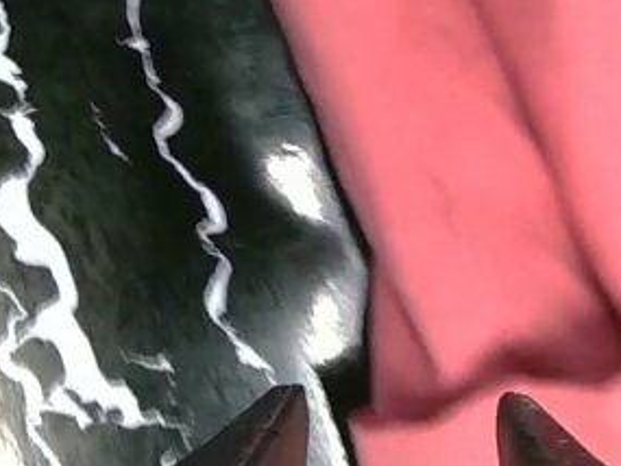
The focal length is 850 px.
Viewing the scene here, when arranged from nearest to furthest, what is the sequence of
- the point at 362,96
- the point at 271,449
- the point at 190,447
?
the point at 271,449
the point at 362,96
the point at 190,447

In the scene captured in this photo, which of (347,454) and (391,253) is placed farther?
(347,454)

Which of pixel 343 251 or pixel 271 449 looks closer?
pixel 271 449

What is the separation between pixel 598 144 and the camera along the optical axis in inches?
7.50

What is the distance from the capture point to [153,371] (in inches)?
7.91

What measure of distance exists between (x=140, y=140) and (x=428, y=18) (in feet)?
0.222

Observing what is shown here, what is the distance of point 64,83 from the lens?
0.186m

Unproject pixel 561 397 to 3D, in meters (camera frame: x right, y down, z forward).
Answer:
(0.058, 0.038, 0.188)

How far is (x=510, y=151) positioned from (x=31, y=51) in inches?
4.12

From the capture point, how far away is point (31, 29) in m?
0.183

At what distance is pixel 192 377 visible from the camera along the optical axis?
0.667 feet

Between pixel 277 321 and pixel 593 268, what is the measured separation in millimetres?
78

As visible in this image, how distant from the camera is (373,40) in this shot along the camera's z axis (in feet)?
0.612

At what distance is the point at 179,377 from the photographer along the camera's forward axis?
203mm

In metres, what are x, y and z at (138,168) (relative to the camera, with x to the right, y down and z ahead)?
(-0.037, -0.014, 0.192)

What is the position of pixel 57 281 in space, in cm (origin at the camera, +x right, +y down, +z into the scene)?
(-5.5, 1.1, 19.3)

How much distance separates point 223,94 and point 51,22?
3.7 cm

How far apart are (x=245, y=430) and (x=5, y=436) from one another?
100 millimetres

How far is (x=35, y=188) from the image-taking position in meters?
0.188

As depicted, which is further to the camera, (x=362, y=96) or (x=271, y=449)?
(x=362, y=96)

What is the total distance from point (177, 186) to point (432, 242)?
58 millimetres

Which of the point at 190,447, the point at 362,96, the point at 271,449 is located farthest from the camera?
the point at 190,447

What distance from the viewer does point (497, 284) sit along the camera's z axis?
0.637 ft
